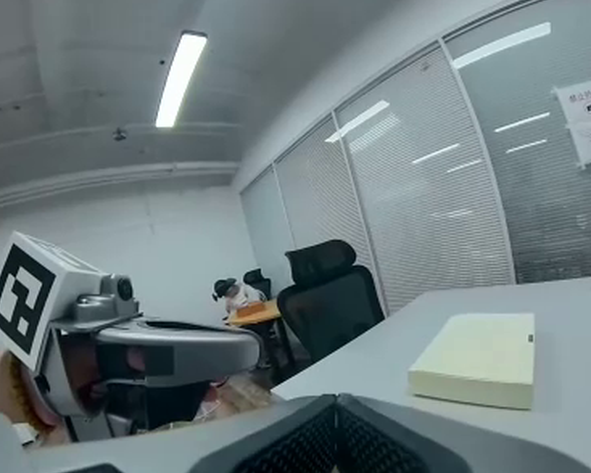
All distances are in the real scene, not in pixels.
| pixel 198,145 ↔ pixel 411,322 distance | 379 centimeters. |
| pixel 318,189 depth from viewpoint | 247 centimeters. |
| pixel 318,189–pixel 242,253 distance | 178 centimeters. |
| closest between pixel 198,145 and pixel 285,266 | Pixel 285,266. |
